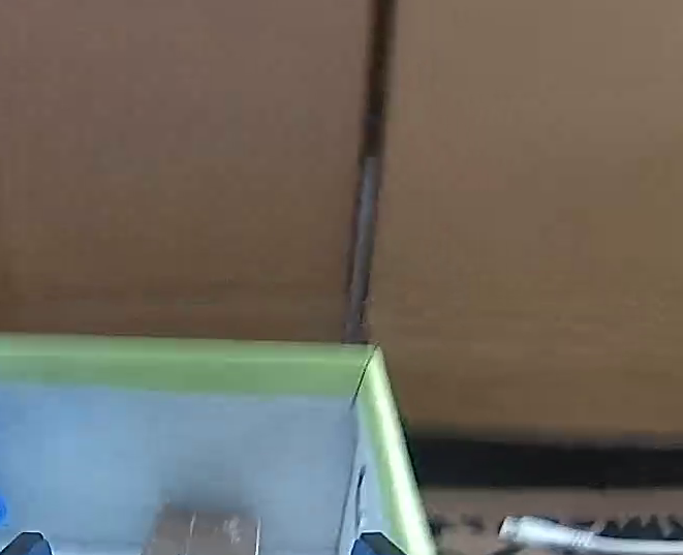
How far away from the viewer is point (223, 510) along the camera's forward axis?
25.2cm

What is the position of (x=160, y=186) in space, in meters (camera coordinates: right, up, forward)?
(-0.066, 0.034, 0.278)

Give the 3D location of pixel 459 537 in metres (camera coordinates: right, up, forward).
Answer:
(0.049, -0.101, 0.290)

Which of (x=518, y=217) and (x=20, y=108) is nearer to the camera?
(x=20, y=108)

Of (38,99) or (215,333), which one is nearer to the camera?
(38,99)

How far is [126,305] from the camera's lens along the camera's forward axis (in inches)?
11.50

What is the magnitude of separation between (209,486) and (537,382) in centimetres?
16.5

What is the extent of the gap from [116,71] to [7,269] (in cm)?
8.7

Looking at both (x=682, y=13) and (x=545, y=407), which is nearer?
(x=682, y=13)

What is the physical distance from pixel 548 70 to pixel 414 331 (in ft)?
0.393

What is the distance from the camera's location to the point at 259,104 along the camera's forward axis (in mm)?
275

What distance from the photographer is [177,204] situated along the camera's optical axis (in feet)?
0.927

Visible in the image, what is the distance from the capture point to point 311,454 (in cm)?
25.1

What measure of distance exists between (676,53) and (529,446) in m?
0.187

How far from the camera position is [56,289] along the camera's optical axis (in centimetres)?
28.3

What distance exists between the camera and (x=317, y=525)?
25.7cm

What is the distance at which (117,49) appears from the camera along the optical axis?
256 millimetres

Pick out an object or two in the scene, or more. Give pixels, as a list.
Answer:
- box (391,427)
